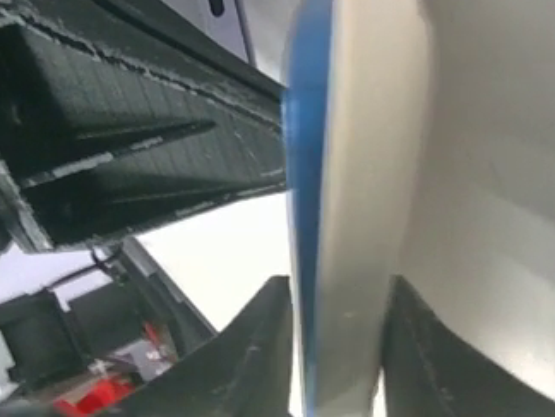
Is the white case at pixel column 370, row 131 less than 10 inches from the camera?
Yes
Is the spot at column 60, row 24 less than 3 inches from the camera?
No
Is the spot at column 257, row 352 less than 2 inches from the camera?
No
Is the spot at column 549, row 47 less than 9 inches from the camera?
Yes
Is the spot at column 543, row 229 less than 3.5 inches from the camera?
No
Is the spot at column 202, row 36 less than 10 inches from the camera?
Yes
